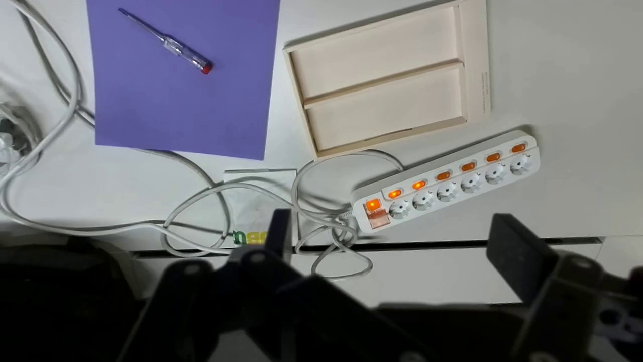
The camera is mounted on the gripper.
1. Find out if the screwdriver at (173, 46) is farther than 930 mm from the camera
No
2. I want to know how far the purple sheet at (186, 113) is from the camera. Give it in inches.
23 in
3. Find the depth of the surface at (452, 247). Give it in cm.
73 cm
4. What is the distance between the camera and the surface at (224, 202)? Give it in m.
0.65 m
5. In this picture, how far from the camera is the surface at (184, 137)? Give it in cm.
60 cm
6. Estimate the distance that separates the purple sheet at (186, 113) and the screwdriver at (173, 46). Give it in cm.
10 cm
